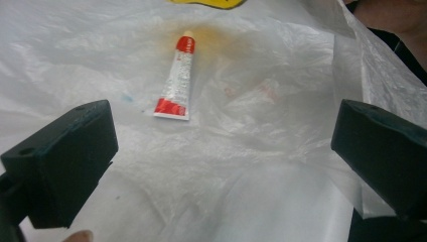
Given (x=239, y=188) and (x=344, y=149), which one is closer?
(x=344, y=149)

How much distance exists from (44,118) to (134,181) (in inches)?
4.00

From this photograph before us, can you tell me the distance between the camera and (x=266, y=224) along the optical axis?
163 millimetres

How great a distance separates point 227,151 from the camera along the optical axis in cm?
19.5

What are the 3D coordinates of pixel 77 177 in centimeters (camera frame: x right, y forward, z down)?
(-4.0, 6.3, 1.6)

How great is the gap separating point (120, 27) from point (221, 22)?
0.468ft

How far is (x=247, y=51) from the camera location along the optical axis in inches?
11.48

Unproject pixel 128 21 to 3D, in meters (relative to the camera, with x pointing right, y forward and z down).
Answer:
(-0.115, 0.292, -0.134)

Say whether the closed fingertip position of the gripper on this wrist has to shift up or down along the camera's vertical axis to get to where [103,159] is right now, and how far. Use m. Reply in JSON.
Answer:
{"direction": "down", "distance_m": 0.018}

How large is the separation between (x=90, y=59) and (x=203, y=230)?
0.210 meters

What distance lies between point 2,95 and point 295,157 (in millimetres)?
275

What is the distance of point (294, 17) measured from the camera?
1.198 ft

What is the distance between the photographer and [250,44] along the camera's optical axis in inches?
11.91

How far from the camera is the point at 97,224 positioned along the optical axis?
15.0 cm

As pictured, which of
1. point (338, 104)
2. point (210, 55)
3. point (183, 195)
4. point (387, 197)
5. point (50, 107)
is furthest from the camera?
point (210, 55)

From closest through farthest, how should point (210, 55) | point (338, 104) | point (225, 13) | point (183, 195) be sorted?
point (183, 195), point (338, 104), point (210, 55), point (225, 13)

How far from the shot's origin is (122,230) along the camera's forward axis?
14.9 centimetres

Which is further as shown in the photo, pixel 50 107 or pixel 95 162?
pixel 50 107

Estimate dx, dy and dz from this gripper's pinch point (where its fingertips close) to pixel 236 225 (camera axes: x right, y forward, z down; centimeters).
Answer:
(1.2, 5.3, 8.1)

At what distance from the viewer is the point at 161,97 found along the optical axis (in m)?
0.217

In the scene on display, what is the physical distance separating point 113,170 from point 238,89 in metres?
0.149

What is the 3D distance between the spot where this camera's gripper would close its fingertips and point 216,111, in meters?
0.114

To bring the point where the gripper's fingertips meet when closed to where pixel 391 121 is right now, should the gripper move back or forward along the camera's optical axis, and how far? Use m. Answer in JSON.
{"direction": "back", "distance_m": 0.041}

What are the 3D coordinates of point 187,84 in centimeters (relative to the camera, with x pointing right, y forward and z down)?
(-2.7, 23.1, -3.9)

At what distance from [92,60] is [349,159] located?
0.255 m

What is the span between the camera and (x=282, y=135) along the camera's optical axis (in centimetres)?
21.4

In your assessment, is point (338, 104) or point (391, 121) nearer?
point (391, 121)
